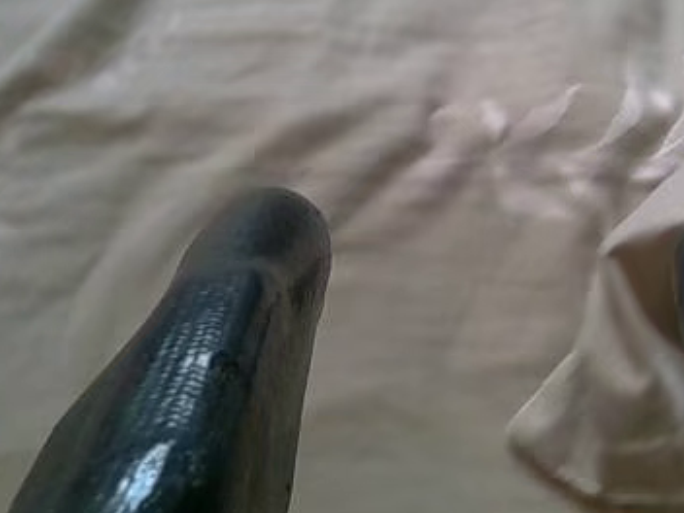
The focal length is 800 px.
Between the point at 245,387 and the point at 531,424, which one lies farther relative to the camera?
the point at 531,424

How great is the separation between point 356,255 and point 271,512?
10.72 inches

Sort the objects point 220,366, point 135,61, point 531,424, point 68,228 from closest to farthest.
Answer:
point 220,366 < point 531,424 < point 68,228 < point 135,61

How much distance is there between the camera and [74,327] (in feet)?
1.119

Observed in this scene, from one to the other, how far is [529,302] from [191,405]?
0.293 meters

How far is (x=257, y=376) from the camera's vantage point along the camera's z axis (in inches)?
2.71

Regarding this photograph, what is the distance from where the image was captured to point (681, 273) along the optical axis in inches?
3.98

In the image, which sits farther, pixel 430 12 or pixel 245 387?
pixel 430 12

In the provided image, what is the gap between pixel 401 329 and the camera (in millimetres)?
338

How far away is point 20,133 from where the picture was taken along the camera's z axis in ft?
1.217

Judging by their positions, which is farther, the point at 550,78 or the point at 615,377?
the point at 550,78

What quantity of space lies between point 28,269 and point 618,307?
246 millimetres

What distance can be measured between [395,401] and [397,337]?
2.7 centimetres

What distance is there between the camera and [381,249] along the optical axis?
35.0 cm

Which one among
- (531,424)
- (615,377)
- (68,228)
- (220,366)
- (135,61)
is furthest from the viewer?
(135,61)

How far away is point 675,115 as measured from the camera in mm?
368

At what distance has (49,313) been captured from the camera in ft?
1.125

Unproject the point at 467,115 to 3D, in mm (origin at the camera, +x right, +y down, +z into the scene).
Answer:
(61, -68, 370)

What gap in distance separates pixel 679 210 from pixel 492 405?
0.111 metres

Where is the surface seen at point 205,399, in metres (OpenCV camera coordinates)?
(-0.010, 0.011, 0.063)

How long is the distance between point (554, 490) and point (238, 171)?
194 millimetres

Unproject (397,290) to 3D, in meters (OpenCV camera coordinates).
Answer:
(0.025, 0.015, 0.344)

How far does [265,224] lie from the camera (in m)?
0.089
